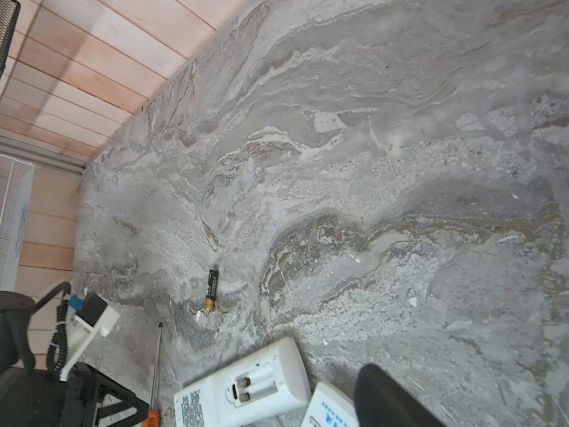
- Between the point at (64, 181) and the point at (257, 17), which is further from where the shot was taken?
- It would be the point at (64, 181).
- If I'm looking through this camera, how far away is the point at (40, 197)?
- Depth: 73.1 cm.
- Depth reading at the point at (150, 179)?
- The point at (150, 179) sits about 53.6 cm away.
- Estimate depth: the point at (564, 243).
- Somewhere near 23.6 cm.
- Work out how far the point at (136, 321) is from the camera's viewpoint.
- It's roughly 48.7 cm from the lens.
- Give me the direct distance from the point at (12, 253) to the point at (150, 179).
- Just about 36.4 cm.
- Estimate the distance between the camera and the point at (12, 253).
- It's roughly 58.1 cm from the lens.
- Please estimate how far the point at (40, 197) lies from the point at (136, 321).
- Around 50.4 cm.
